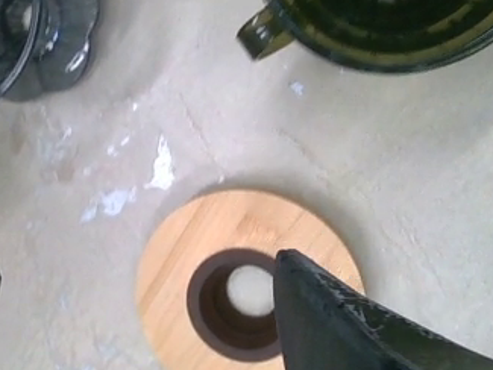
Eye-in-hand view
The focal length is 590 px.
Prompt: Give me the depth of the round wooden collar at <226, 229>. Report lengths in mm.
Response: Estimated at 302 mm.

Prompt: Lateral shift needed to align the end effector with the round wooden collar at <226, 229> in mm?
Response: Close to 42 mm to the right.

